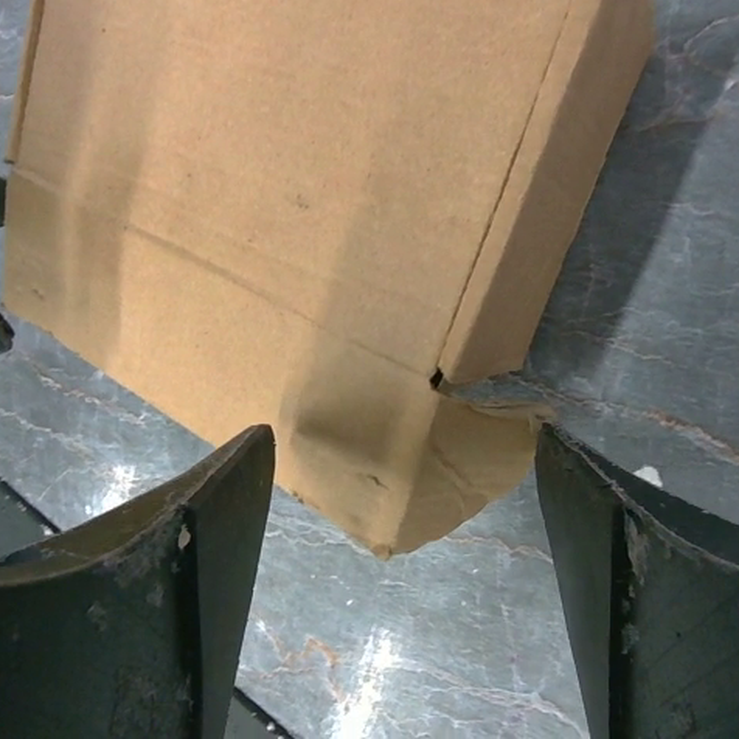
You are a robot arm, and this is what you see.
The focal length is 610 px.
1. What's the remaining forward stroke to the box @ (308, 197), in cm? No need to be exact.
about 4 centimetres
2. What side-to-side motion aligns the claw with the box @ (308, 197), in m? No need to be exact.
left by 0.02 metres
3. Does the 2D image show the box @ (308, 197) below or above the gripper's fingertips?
above
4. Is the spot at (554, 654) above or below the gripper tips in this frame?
below
